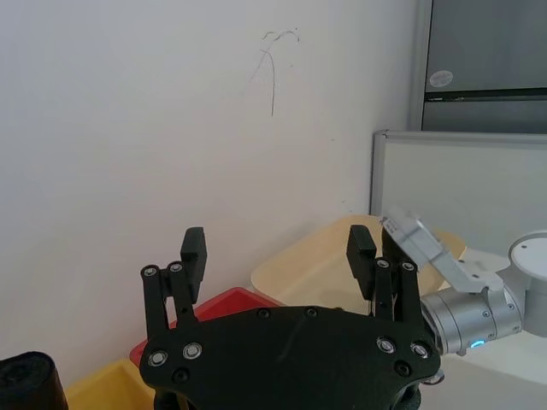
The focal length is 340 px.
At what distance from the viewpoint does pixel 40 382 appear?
240 millimetres

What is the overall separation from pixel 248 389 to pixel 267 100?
54.1 centimetres

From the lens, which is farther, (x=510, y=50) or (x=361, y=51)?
(x=510, y=50)

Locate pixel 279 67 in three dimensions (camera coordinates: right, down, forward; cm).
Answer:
(0.9, -23.6, 59.6)

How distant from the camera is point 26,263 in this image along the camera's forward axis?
1.113 ft

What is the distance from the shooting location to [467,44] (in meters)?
1.02

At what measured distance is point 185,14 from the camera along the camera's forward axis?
0.43 metres

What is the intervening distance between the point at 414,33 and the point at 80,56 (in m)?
1.04

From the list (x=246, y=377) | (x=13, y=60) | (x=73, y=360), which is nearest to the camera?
(x=246, y=377)

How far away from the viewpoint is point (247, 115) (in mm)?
557

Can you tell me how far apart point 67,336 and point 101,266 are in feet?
0.28

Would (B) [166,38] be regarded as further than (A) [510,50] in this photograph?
No

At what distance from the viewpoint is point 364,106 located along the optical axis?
0.89m

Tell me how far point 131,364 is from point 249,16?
0.50 m

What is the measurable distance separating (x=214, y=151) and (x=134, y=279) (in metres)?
0.21

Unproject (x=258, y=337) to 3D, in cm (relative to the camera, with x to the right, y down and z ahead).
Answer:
(-0.5, 4.6, 11.1)

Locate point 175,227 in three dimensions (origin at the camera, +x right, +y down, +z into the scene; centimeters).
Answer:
(-14.2, 4.0, 48.1)

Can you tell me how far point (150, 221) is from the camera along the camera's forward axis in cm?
44.8

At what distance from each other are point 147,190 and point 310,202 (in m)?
0.41

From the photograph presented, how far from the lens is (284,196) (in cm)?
68.3

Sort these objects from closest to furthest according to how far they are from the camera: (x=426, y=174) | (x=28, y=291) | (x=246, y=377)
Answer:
1. (x=246, y=377)
2. (x=28, y=291)
3. (x=426, y=174)

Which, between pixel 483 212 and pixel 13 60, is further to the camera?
pixel 483 212

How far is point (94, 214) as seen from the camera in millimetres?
387
